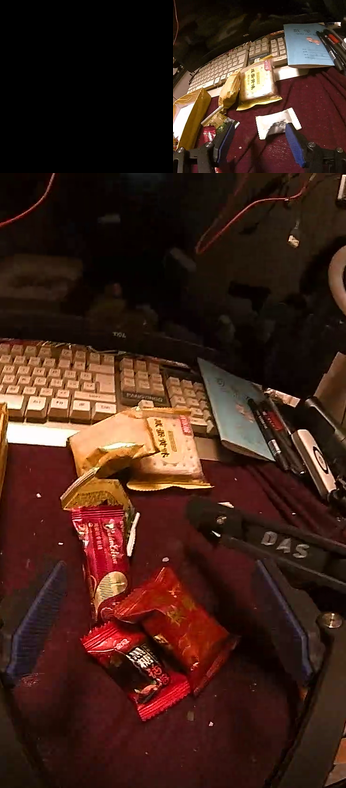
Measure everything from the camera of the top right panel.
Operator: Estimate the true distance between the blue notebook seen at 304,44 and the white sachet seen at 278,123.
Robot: About 16.1 centimetres, straight-line.
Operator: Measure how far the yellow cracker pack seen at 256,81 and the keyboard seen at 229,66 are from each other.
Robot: It comes to 13.1 centimetres.
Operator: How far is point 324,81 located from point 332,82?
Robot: 1.5 centimetres
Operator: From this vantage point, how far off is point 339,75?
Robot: Roughly 12.3 centimetres.
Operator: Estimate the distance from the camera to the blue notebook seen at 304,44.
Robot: I'd estimate 18.4 centimetres.
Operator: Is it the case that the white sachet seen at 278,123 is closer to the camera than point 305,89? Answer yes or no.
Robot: Yes.
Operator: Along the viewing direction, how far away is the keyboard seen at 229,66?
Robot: Looks like 27.5 centimetres.
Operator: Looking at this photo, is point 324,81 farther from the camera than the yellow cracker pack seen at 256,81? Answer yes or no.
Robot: No.
